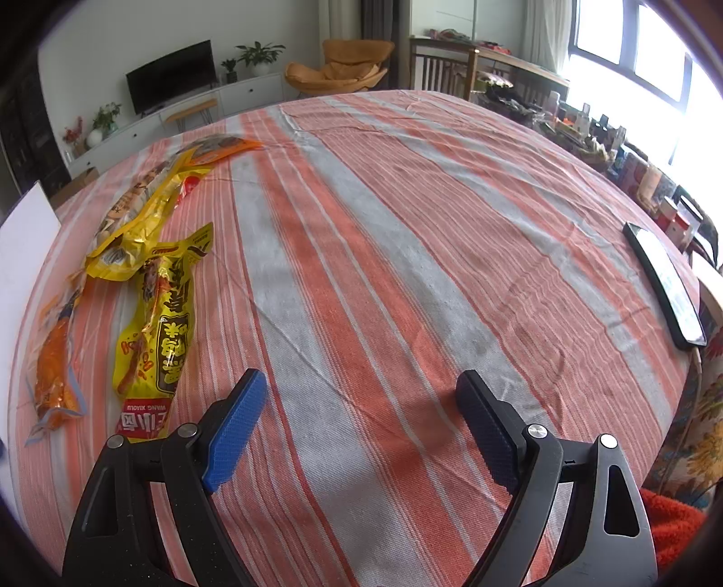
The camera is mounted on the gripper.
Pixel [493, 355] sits 0.129 m from the camera.
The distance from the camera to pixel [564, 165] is 0.295 m.
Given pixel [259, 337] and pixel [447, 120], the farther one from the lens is pixel [447, 120].
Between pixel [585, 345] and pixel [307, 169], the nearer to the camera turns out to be pixel [585, 345].
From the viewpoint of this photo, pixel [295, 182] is 0.233 m away.
